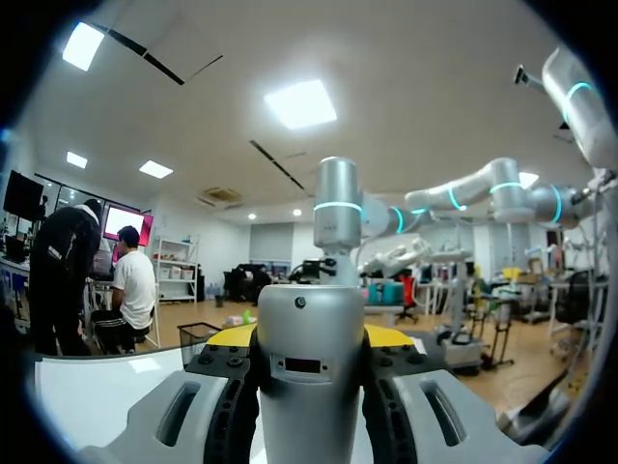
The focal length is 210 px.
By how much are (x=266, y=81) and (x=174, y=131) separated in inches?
59.18

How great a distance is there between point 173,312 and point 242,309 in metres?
1.669

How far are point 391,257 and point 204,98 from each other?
246.3 centimetres

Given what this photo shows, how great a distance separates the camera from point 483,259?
3.314 m

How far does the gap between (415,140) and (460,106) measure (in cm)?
84.9

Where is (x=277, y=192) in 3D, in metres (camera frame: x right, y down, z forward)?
(-0.776, -0.988, 4.240)

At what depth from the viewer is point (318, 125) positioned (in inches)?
84.27

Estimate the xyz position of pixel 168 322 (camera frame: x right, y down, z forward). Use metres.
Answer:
(-2.339, 1.335, 2.477)

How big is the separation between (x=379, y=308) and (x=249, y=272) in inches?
188.59

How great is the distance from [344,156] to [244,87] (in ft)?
5.698

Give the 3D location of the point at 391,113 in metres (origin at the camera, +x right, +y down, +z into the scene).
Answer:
(0.850, -1.379, 1.823)

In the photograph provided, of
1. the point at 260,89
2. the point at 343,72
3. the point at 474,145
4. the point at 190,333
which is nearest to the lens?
the point at 190,333

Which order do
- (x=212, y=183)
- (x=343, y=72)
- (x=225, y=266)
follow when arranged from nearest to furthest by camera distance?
(x=343, y=72), (x=212, y=183), (x=225, y=266)

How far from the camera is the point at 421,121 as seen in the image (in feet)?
6.008

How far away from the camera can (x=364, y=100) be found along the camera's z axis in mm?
1682

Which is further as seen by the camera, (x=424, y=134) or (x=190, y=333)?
(x=424, y=134)

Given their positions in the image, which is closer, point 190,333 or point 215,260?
point 190,333

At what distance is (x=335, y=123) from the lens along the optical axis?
2102mm

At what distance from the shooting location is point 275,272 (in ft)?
18.841

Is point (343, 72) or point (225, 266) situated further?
point (225, 266)

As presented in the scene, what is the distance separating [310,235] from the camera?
5624 millimetres

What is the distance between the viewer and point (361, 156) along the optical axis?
2752 millimetres

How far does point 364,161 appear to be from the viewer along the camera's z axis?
2904mm
